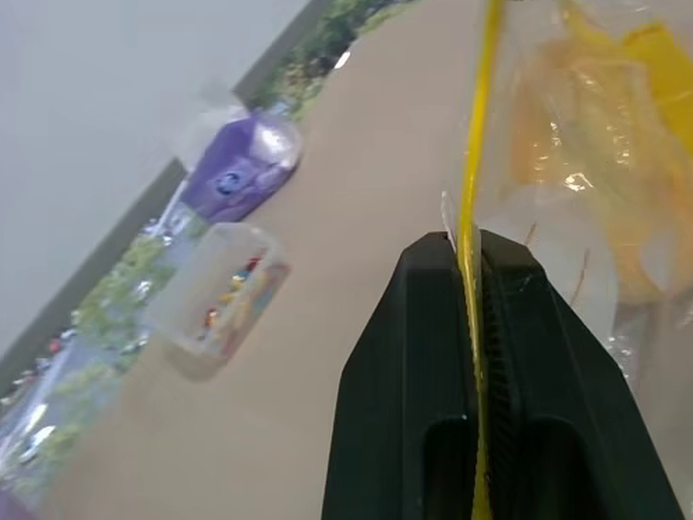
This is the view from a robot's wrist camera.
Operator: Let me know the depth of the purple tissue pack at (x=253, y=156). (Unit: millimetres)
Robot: 570 mm
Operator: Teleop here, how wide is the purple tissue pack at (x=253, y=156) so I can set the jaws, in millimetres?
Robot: 81 mm
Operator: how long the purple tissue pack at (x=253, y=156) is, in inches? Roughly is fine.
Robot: 5 in
